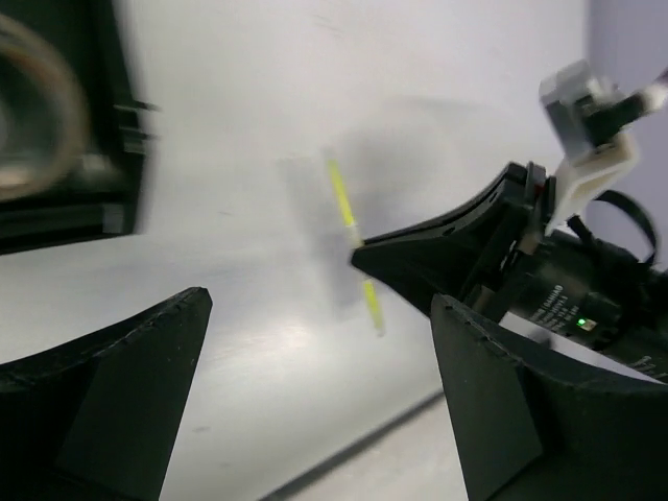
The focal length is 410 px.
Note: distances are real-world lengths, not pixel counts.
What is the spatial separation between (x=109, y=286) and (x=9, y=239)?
0.223 feet

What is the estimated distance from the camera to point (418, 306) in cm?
28.4

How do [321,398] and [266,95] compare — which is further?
[321,398]

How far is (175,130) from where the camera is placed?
273 millimetres

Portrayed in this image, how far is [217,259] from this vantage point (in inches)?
11.77

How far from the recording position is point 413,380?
0.456 meters

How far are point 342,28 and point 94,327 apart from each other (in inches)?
11.96

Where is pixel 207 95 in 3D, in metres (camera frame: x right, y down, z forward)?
(-0.088, -0.111, 0.284)

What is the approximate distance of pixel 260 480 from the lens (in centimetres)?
34.0

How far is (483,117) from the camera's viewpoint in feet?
1.627

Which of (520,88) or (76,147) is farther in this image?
(520,88)

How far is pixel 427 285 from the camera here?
10.75 inches

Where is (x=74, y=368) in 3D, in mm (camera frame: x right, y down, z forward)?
(-49, 22, 76)

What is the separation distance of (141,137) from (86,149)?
0.039 m

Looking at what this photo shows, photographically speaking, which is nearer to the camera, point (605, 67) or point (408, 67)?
point (408, 67)

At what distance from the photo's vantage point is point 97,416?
0.270 feet

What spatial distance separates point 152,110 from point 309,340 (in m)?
0.216
